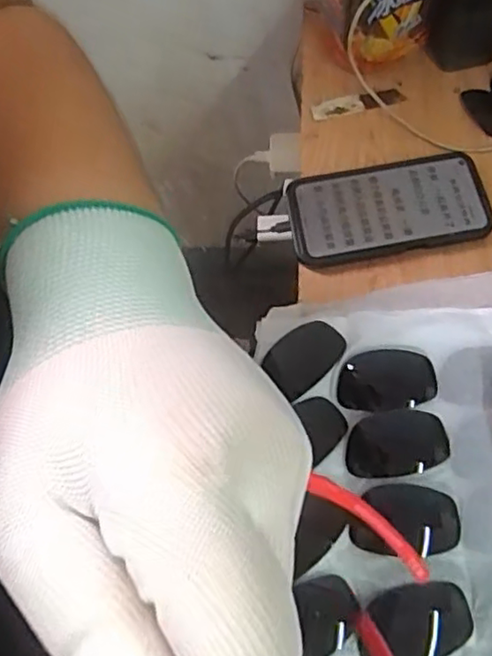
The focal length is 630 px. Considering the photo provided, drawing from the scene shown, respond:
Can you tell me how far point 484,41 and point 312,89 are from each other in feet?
0.603

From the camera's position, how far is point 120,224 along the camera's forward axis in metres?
0.216

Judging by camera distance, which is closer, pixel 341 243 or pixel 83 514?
pixel 83 514

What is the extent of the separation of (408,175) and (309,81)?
14.3 cm

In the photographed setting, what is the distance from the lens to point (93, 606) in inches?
5.86

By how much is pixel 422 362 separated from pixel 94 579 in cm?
25.4

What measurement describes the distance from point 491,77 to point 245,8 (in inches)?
10.62

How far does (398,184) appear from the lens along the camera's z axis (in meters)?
0.512

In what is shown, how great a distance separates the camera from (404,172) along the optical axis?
1.684 ft

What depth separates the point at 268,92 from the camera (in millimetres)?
759

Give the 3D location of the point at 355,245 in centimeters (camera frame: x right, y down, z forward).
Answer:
(9.0, -6.9, 50.0)

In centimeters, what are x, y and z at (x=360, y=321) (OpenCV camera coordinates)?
(6.9, -0.6, 37.5)

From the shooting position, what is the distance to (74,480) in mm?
154

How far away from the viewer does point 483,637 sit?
32.3 cm

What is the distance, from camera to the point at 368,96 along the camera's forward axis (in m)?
0.551

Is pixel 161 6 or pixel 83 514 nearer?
pixel 83 514

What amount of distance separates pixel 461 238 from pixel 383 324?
17.2 cm

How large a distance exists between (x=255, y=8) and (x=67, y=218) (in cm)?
51.9

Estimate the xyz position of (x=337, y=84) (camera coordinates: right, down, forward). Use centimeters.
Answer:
(8.7, -23.2, 56.0)

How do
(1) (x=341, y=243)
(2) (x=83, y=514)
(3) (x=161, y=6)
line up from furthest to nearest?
(3) (x=161, y=6), (1) (x=341, y=243), (2) (x=83, y=514)

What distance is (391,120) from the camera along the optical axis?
0.542 m

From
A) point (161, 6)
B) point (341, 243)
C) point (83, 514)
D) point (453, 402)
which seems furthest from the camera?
point (161, 6)
